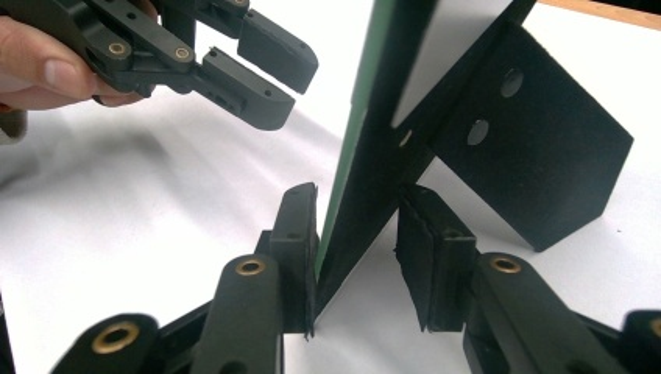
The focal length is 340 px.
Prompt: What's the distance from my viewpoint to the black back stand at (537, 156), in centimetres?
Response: Looks like 14.0 centimetres.

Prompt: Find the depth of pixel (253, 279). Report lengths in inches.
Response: Looks like 2.5 inches.

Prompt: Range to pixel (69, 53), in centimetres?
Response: I'd say 15.3 centimetres.

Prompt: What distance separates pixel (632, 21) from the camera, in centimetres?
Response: It's about 34.7 centimetres away.

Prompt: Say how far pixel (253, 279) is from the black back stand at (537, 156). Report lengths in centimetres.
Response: Around 12.9 centimetres.

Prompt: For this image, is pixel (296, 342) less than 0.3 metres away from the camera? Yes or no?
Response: yes

